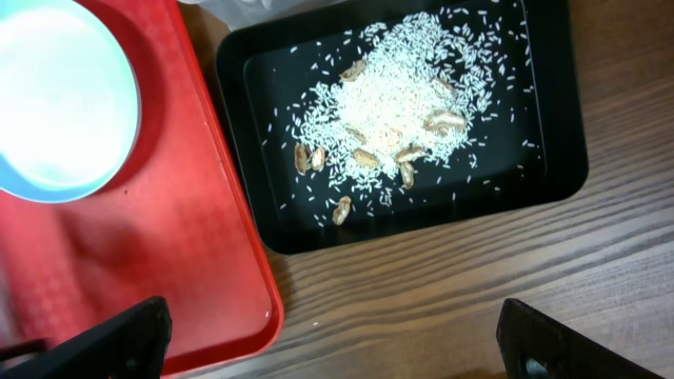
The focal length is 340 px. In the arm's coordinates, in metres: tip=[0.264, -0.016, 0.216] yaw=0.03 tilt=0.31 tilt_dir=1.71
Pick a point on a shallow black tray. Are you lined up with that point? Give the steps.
Shallow black tray: at (265, 75)
Going straight down, the gripper lands at: (343, 196)
Offset right in the image ≈ -0.071 m
Offset up in the image ≈ 0.109 m
Image right, in the arm's axes = (cos(yaw), sin(yaw)) = (cos(0.03), sin(0.03)) = (1.000, 0.030)
Image up, in the arm's axes = (-sin(yaw), cos(yaw)) = (-0.030, 1.000)
Move = offset right * image right + offset up * image up = -0.071 * (1.000, 0.030) + 0.109 * (-0.030, 1.000) = (-0.074, 0.107) m
Target = tip + move = (0.264, -0.016) + (-0.074, 0.107) = (0.190, 0.091) m
Length of the move = sqrt((-0.074)^2 + 0.107^2) = 0.130 m
Lined up (within 0.02 m)? 0.130 >= 0.02, so no
